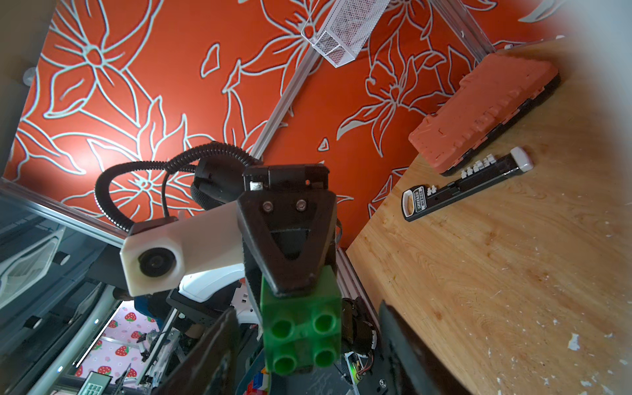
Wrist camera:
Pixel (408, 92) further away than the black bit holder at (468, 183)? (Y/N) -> Y
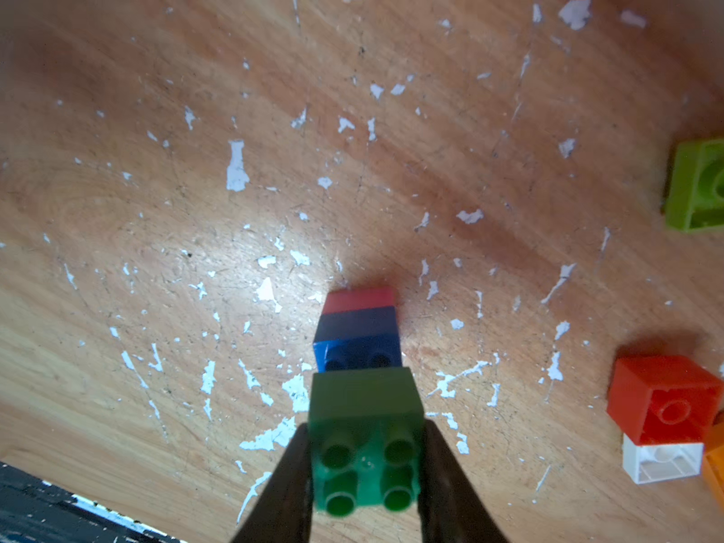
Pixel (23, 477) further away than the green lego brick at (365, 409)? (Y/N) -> Y
